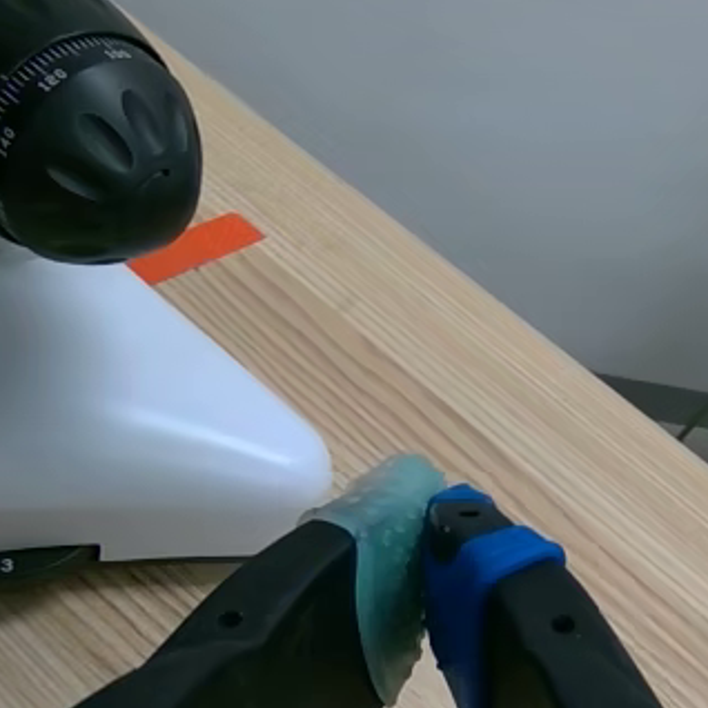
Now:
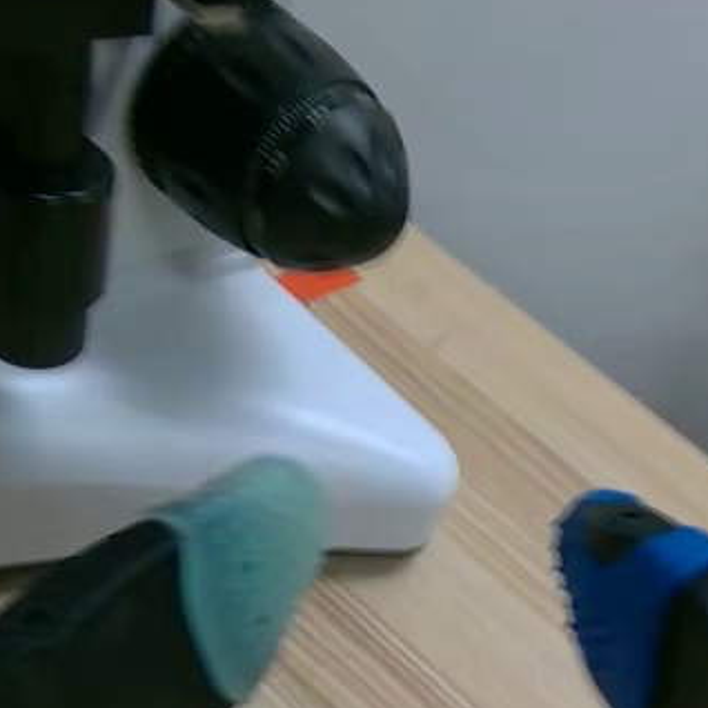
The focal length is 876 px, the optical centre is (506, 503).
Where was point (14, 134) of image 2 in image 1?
out of view
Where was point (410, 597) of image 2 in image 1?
hidden
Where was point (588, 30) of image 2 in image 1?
out of view
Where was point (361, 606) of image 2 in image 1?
hidden
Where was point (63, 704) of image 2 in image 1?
on the gripper
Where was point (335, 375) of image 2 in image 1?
[178, 366]
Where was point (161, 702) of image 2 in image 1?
on the gripper
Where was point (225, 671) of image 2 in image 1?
on the gripper
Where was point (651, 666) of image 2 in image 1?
on the gripper
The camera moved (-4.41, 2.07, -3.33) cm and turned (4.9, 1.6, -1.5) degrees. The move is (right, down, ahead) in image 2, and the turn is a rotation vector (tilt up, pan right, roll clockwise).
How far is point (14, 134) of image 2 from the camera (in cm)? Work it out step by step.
Match in image 1: out of view, so can't triangulate
Depth ≈ 16.0 cm
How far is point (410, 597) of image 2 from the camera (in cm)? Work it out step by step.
Match in image 1: hidden, so can't triangulate
Depth ≈ 30.2 cm
